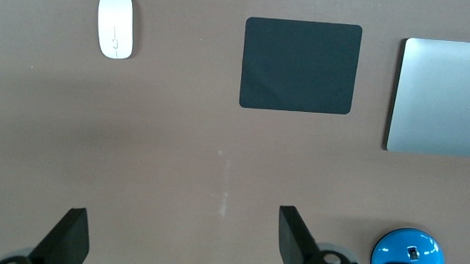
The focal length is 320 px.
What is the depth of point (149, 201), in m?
0.628
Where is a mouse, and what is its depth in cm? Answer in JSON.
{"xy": [114, 13], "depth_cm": 55.4}
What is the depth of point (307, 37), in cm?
57.1
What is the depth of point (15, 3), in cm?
55.8
